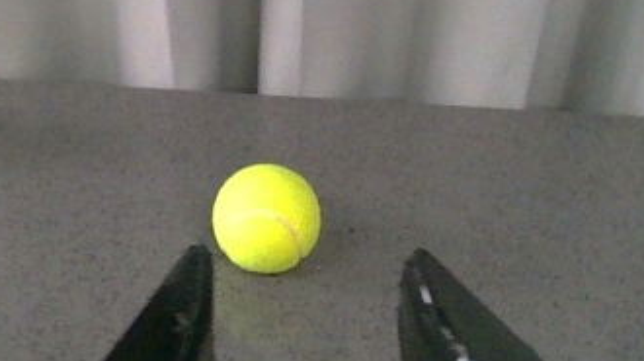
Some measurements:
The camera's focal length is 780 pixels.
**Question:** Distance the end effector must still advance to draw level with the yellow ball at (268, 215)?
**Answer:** Approx. 29.2 centimeters.

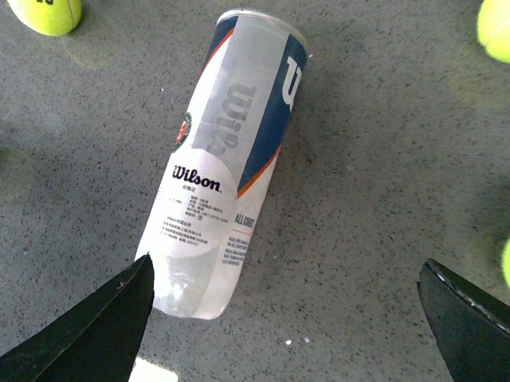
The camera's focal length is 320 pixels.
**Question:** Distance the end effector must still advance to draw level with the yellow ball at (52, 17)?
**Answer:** Approx. 30.6 centimeters.

